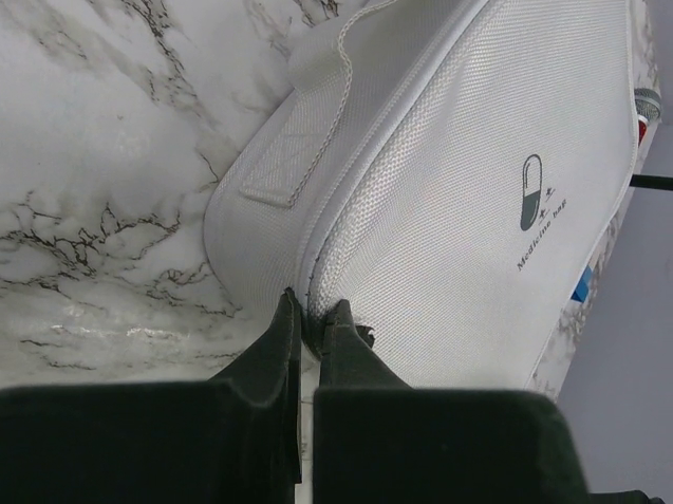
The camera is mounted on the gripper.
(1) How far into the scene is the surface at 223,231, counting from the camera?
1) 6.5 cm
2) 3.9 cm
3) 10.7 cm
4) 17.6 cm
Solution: 4
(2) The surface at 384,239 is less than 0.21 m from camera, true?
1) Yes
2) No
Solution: 1
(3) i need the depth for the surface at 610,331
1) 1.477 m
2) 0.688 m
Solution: 2
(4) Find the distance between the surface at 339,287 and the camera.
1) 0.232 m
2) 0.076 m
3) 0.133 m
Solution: 3
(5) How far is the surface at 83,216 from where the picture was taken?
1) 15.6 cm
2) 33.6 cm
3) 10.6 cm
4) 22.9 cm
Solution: 1
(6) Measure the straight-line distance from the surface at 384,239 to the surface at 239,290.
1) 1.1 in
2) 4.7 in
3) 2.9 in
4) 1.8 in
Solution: 3
